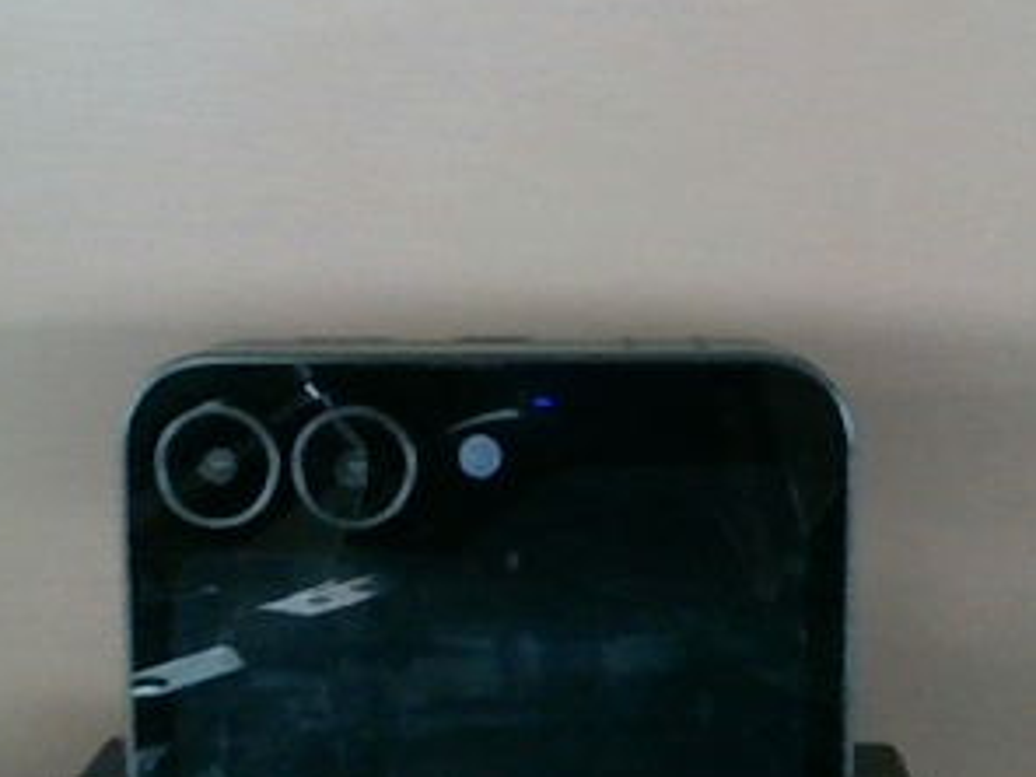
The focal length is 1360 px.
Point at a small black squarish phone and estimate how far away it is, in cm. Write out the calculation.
Pixel: (491, 614)
Opposite edges: (134, 724), (845, 724)
Span in the image = 845 - 134 = 711 px
Real span ≈ 6.9 cm
Distance from the camera = focal length · real span / span in the image = 1360 · 6.9 / 711 = 13.2 cm
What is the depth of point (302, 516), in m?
0.129
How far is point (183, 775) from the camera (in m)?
0.131
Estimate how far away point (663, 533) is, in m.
0.130
